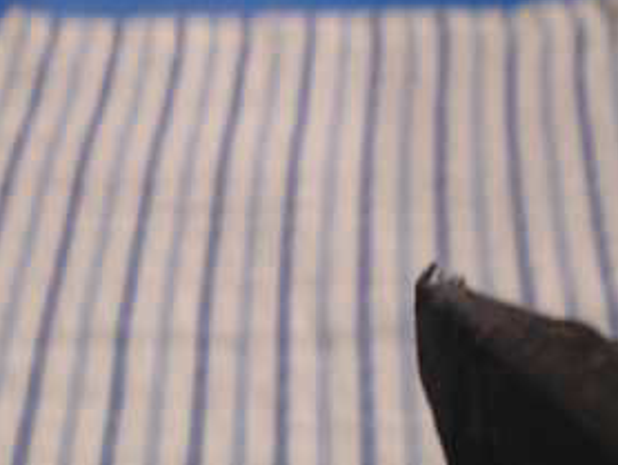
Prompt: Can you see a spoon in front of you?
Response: No, there is no spoon in view.

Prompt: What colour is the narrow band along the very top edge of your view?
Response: Bright blue

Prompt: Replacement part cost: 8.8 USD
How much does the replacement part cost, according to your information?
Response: The replacement part costs 8.8 USD.

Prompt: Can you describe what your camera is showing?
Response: A pale cloth with blue stripes fills most of the view, with a dark, pointed object at the lower right and a strip of blue along the top.

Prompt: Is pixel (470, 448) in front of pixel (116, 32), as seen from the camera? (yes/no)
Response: Yes

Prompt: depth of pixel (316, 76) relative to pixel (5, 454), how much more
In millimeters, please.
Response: 144

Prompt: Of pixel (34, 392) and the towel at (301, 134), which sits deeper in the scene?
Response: towel at (301, 134)

